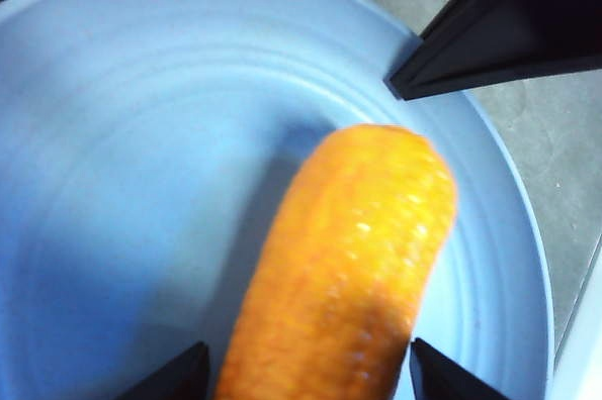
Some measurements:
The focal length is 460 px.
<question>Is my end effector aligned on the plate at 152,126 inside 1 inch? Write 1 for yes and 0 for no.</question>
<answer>0</answer>
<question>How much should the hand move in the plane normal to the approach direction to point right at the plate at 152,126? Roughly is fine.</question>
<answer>The gripper should go 5 centimeters left and 6 centimeters up.</answer>
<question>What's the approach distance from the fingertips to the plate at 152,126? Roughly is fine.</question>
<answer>Still 3 centimeters.</answer>
